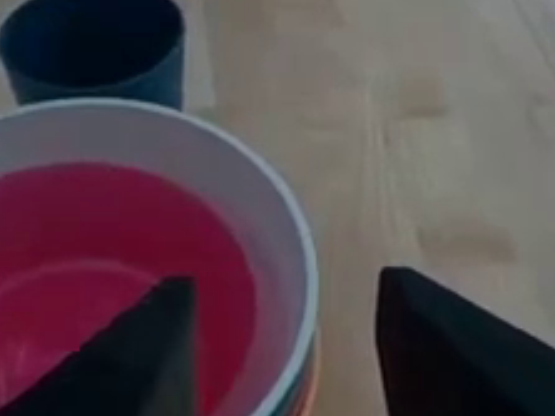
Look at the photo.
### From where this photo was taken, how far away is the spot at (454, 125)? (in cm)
That's 45.3 centimetres.

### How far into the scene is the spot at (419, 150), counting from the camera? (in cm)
It's 43.9 centimetres away.

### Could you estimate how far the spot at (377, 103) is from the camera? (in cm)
I'd say 46.4 centimetres.

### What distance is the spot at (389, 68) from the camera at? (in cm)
Depth: 48.5 centimetres.

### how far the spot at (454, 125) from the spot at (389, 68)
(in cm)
Just about 5.8 centimetres.

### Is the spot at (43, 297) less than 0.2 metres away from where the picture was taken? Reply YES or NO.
NO

